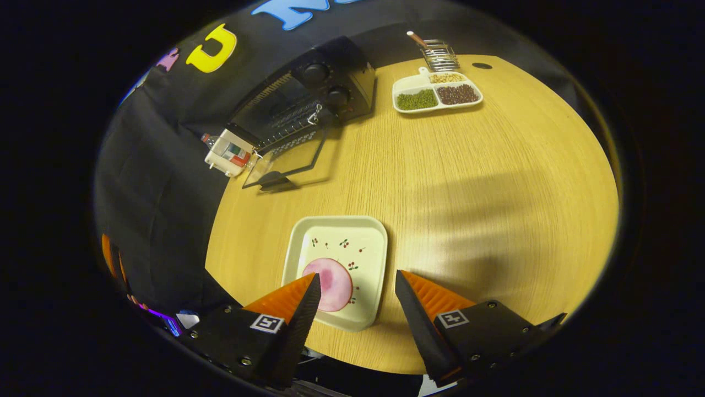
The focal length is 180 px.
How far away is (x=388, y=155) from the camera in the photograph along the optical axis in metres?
0.244

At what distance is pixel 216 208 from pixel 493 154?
5.056ft

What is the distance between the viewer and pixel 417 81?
0.260 metres

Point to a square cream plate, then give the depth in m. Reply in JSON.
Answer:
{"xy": [352, 231], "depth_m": 0.221}

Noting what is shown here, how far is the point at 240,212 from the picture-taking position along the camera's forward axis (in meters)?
0.448

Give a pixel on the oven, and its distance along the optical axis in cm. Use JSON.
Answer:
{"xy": [309, 102], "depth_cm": 35.6}

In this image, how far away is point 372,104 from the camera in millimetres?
319

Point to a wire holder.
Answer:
(438, 53)

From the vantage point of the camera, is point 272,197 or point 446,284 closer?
point 446,284

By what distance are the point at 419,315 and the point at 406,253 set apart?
0.106 m

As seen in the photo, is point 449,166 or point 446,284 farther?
point 449,166

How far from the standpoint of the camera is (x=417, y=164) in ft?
0.701

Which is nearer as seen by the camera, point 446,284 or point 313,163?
point 446,284

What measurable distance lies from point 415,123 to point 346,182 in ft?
0.499

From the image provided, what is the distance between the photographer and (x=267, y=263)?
291mm

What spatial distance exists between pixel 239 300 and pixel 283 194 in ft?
1.075

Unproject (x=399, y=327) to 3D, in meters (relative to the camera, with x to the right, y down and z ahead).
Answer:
(0.048, 0.154, 0.142)

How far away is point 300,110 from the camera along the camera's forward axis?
0.372m

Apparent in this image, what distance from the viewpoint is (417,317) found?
77 mm

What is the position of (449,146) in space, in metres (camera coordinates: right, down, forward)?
(0.124, -0.084, 0.197)
